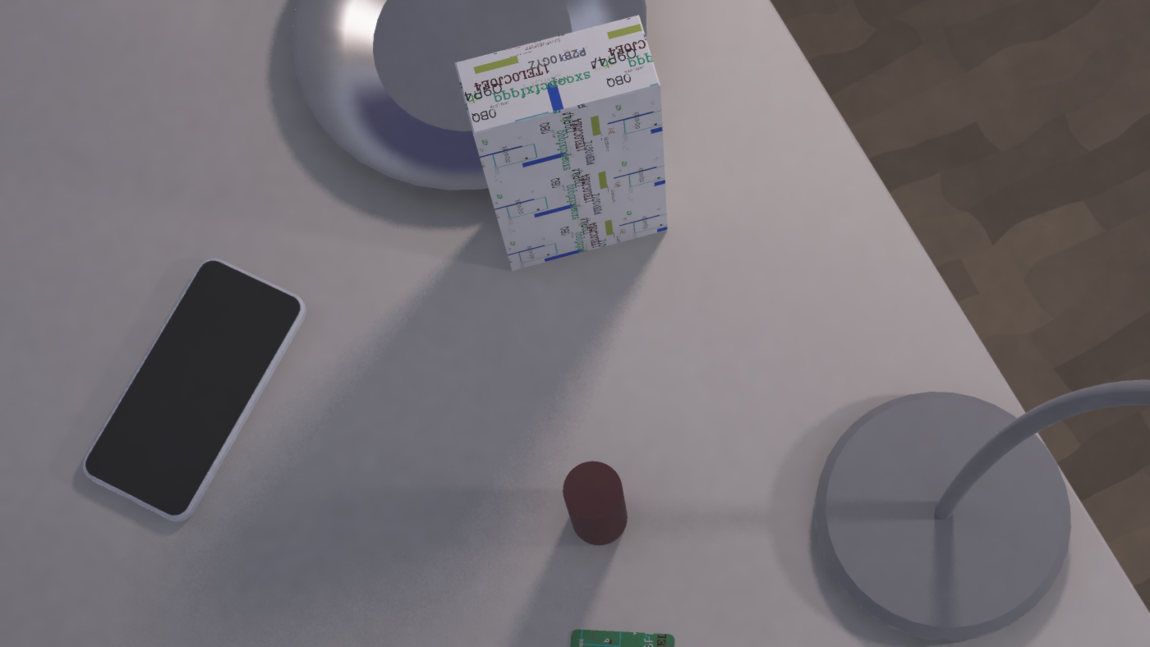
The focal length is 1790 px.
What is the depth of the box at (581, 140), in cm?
87.1
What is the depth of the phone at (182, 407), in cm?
98.3
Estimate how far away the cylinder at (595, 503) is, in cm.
87.9
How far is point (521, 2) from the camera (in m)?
1.05
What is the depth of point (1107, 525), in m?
1.69
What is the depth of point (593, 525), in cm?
90.2
